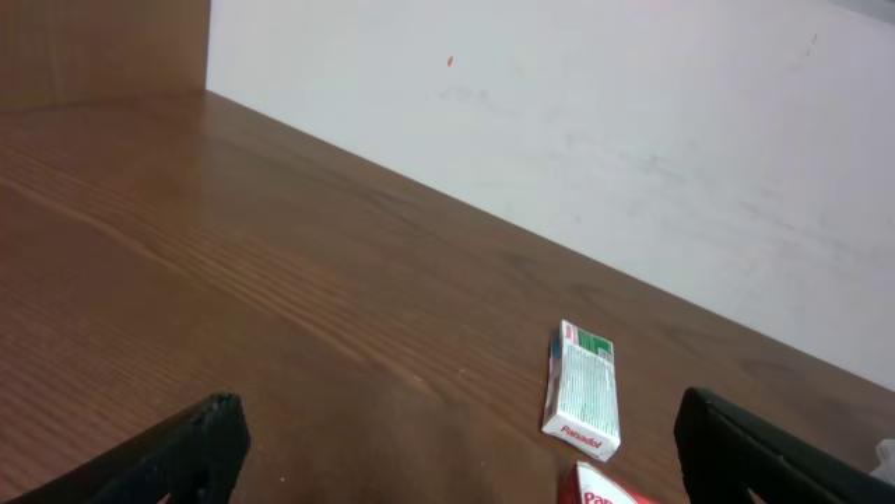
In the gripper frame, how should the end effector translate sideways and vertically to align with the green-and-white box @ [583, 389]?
right: 10 centimeters; down: 17 centimeters
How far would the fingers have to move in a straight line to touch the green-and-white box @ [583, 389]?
roughly 27 centimeters
